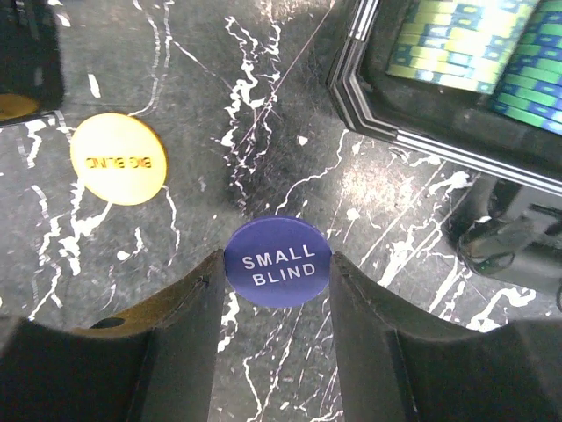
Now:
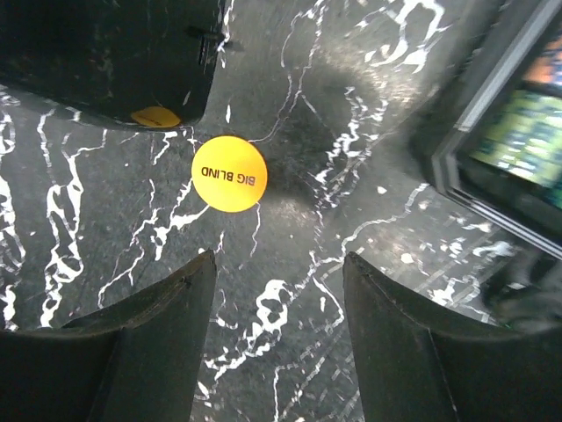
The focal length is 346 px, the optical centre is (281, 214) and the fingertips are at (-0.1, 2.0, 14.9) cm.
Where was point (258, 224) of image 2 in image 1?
[173, 211]
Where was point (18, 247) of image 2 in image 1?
out of view
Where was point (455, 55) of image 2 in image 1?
out of view
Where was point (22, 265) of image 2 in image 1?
out of view
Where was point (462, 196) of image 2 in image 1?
[381, 128]
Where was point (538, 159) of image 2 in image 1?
[468, 57]
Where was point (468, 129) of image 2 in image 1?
[363, 35]
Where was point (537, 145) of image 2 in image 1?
[462, 37]
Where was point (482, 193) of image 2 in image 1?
[408, 119]
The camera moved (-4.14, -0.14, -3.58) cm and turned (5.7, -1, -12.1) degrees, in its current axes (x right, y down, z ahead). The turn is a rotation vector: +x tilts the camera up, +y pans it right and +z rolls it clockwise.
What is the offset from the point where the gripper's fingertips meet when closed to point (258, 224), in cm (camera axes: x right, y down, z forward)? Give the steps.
Match in image 1: (173, 211)
Lens distortion: small
Corrected for the turn = (173, 211) rotated by (-5.7, 1, 12.1) degrees = (179, 223)
Disparity in x = 179 - 258 = -79 px
Pixels from centre = 179 - 281 = -102 px
Depth = (focal length * move right - pixels from centre * move ahead) / disparity = (346 * (-4.14) - (-102) * (-3.58)) / (-79) = (-1432.44 - 365.16) / (-79) = -1797.6 / (-79) = 22.8 cm
Right of the camera = (x - centre x) * depth / focal length = (258 - 281) * 22.8 / 346 = -1.5 cm
Down from the camera = (y - centre y) * depth / focal length = (224 - 214) * 22.8 / 346 = 0.7 cm
From the fingertips = (right, down, depth) - fingertips = (-1.5, 0.7, 22.8) - (-0.1, 2.0, 14.9) = (-1.4, -1.3, 7.9) cm
Between the fingers? no
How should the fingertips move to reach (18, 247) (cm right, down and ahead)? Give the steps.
Match in image 1: out of view, so can't triangulate
Estimated depth ~ 25.9 cm
Right of the camera ~ -20.0 cm
Down from the camera ~ 2.5 cm
From the fingertips = (right, down, depth) - fingertips = (-20.0, 2.5, 25.9) - (-0.1, 2.0, 14.9) = (-19.9, 0.5, 11.0) cm
Between the fingers? no
